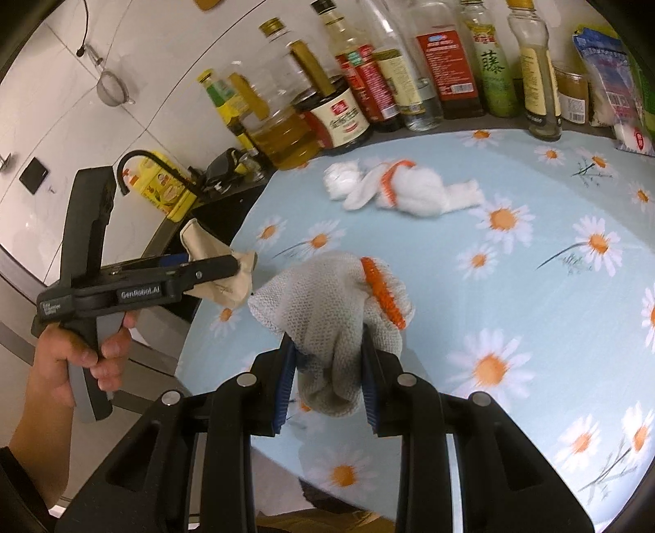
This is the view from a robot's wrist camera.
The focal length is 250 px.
(1) How much distance separates the camera from the white knit glove seen at (336,328)? Use inches. Format: JSON
Solution: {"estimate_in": 3.9}
